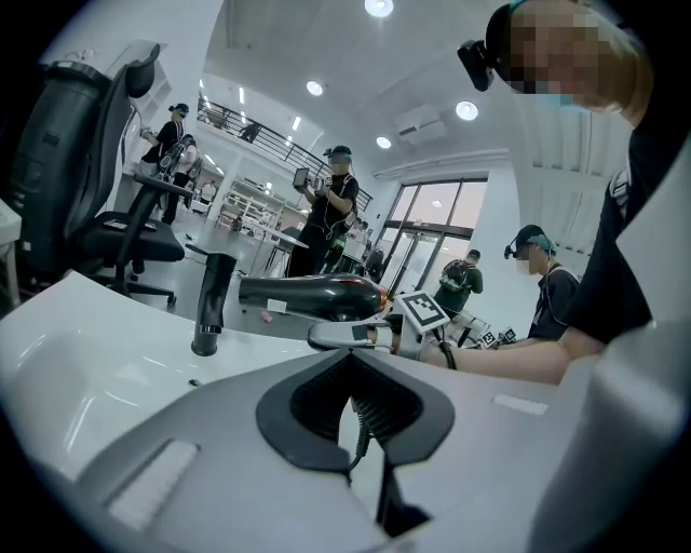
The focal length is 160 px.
Check which of the spot at (297, 224) and the spot at (274, 319) is farther from the camera. The spot at (297, 224).
From the camera's point of view, which is nearer: the spot at (232, 305) or the spot at (375, 166)? The spot at (232, 305).
Compute the depth of the spot at (438, 146) in camera coordinates. Roughly is fine. Don't use digits. Three hundred fifty-three centimetres.
